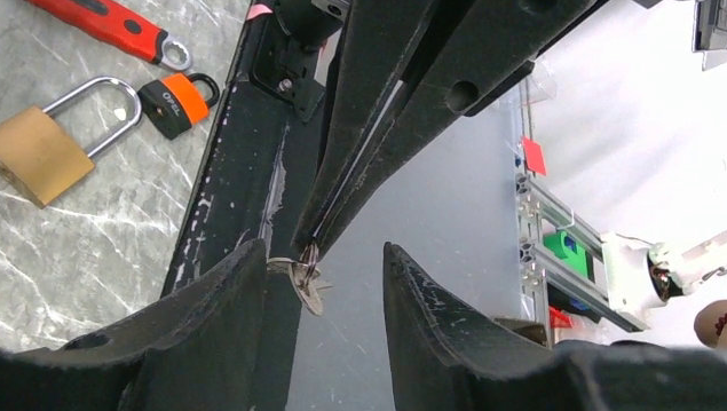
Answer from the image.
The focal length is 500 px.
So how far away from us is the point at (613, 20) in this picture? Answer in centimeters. 110.5 cm
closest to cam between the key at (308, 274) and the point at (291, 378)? the key at (308, 274)
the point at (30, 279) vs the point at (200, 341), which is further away the point at (30, 279)
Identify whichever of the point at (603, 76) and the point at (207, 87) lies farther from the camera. the point at (603, 76)
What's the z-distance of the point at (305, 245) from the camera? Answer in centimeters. 16.7 cm
